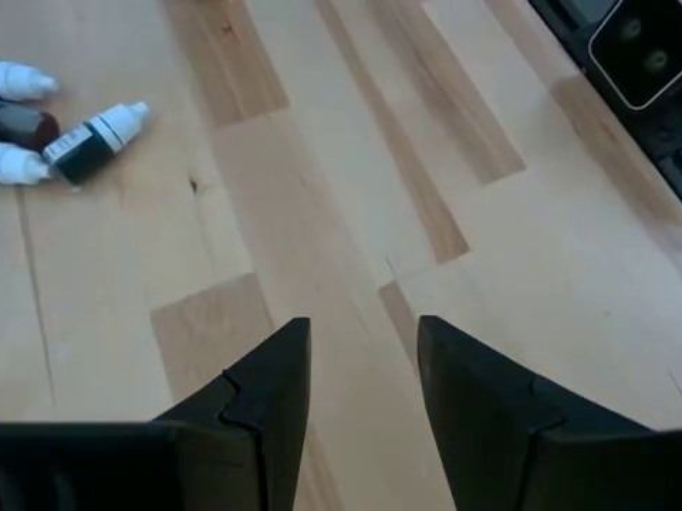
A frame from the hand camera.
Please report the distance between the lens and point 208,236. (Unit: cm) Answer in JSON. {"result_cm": 19.9}
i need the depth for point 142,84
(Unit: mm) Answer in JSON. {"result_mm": 228}
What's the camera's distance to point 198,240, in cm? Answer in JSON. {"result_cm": 19.8}
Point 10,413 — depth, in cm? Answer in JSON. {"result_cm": 17.1}
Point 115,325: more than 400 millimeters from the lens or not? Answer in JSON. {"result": false}
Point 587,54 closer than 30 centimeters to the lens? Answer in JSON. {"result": true}
